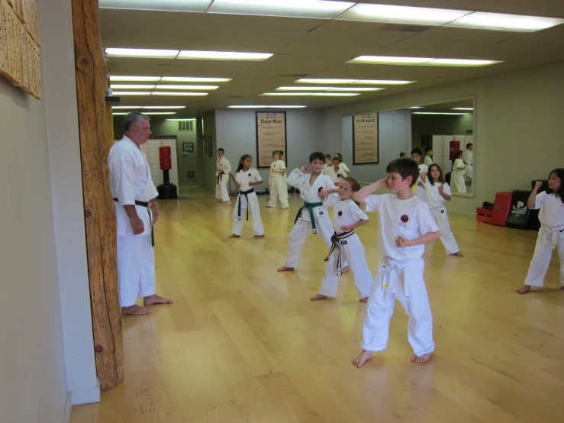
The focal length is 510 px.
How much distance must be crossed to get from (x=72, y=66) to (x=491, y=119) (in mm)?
8876

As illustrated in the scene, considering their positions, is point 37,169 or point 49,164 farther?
point 49,164

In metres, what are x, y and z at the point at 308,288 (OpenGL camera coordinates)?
(0.27, -0.79, -5.22)

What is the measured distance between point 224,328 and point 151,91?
8.51 metres

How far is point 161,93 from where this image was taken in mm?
11875

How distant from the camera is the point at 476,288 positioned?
5086mm

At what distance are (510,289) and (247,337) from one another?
2.81 metres

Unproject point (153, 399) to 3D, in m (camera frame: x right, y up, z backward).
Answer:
(-0.74, -1.08, -2.92)

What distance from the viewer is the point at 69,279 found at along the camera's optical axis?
9.18 feet

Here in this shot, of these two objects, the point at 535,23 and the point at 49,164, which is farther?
the point at 535,23

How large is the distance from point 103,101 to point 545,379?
10.2 feet

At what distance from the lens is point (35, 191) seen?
2.10 m

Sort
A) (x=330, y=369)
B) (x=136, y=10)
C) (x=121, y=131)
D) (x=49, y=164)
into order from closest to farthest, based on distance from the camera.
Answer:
(x=49, y=164) < (x=330, y=369) < (x=136, y=10) < (x=121, y=131)

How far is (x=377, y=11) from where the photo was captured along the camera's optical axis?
488cm

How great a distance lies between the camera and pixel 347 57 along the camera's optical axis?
23.8 feet

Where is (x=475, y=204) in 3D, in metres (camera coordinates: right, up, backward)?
(3.93, 0.15, -10.34)

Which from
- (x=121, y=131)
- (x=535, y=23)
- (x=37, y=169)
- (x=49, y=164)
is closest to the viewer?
(x=37, y=169)

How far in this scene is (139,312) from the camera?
445cm

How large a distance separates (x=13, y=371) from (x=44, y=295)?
30.5 inches

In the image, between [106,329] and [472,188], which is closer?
[106,329]

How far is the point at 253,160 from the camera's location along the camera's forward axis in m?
16.1

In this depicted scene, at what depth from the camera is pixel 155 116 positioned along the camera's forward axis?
20656 mm

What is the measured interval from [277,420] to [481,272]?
3.88 meters
